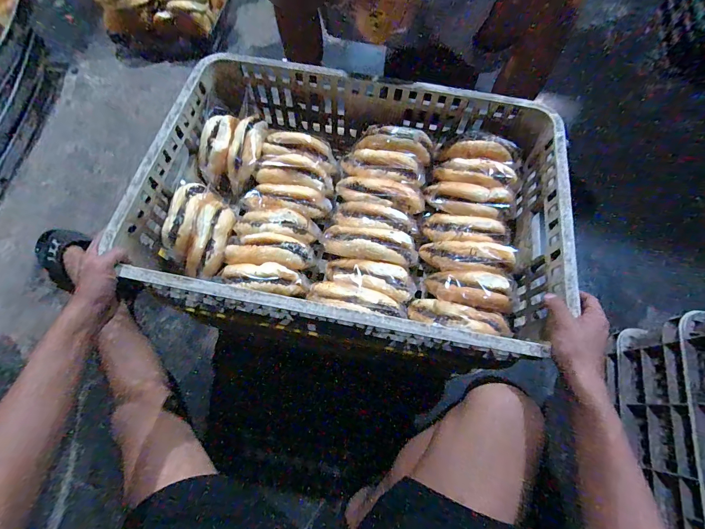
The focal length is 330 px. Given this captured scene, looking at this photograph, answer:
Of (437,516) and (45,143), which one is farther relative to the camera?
(45,143)

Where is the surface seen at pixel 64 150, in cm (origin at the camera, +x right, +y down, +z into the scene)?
(-92.3, -36.5, 105.0)

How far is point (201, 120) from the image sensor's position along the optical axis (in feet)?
1.903

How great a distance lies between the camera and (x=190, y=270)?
1.593ft

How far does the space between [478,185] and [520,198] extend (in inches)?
4.55

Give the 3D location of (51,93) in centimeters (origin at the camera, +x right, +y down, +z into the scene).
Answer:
(-98.0, -55.8, 106.6)

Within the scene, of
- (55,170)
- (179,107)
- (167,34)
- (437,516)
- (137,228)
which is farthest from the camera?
(167,34)

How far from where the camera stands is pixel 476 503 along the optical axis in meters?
0.381

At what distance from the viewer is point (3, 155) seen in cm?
95.6

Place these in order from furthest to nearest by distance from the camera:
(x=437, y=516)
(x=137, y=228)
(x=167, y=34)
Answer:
(x=167, y=34)
(x=137, y=228)
(x=437, y=516)

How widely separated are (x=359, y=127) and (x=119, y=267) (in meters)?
0.470

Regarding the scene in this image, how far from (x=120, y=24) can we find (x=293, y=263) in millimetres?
1212

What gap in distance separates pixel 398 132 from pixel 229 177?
315 millimetres

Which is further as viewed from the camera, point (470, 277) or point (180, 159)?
point (180, 159)

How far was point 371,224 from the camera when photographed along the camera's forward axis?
528 mm

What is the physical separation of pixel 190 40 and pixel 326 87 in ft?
2.923

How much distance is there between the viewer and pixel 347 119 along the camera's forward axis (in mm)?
638

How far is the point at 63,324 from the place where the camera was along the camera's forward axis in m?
0.375

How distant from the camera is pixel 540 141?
571mm

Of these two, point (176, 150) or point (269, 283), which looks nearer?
point (269, 283)

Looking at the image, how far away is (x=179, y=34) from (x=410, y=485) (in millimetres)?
1468

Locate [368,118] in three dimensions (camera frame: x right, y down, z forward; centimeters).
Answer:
(3.1, -27.7, 62.0)

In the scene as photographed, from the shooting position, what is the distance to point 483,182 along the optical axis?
1.845ft
